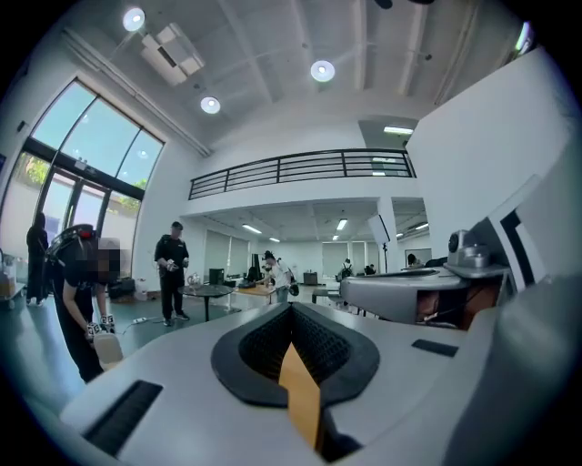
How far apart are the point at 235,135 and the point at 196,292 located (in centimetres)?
402.6

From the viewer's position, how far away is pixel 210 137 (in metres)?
3.444

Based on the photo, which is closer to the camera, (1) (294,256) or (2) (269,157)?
(2) (269,157)

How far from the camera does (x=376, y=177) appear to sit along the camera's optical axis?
207.7 centimetres

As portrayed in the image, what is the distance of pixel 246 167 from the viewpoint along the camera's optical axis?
2.993 metres

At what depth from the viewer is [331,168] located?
2.480 meters

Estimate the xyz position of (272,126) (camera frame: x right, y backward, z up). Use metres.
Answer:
(-0.471, -2.997, 2.817)

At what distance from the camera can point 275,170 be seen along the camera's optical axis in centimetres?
275.5

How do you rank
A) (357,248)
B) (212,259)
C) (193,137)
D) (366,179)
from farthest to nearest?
(357,248) > (212,259) > (193,137) > (366,179)

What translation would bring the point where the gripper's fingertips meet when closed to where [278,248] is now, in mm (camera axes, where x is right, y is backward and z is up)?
(-587, -6544, -603)

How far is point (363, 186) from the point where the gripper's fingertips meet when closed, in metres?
2.515

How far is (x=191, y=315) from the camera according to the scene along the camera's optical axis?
6.653 ft

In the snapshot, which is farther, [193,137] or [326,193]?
[193,137]

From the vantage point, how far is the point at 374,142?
334.1 centimetres

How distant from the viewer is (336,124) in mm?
2680

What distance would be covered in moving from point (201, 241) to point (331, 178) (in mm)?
3980

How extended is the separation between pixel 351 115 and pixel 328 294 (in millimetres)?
4025

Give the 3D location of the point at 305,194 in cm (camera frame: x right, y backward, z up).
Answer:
(25.4, -233.5, 72.3)

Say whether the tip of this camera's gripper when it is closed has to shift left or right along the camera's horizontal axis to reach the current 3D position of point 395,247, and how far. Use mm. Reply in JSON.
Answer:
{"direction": "right", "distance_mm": 1616}

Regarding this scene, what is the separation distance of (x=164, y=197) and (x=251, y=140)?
2.691m

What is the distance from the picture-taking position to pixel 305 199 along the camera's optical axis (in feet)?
7.618

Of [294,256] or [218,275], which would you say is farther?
[294,256]

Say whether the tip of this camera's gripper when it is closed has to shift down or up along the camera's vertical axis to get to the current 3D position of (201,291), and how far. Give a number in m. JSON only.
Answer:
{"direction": "down", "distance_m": 0.615}

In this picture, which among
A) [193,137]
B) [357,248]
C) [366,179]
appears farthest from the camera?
[357,248]

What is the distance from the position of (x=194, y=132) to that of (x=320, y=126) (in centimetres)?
356.5

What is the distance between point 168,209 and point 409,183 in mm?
5281

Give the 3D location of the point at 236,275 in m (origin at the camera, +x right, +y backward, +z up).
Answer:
(-2.328, -5.615, -1.729)
